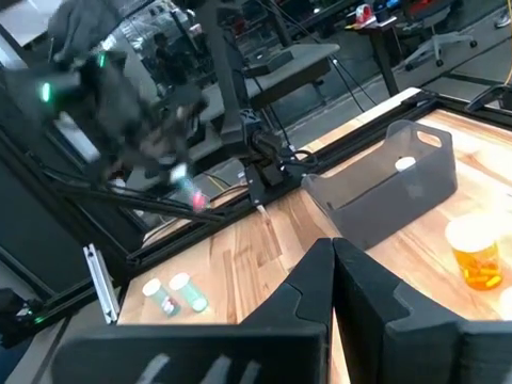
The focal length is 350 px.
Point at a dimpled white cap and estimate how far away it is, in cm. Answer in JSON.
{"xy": [472, 234], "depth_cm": 32.2}
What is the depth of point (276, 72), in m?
1.064
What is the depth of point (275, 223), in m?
0.619
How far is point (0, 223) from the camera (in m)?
2.296
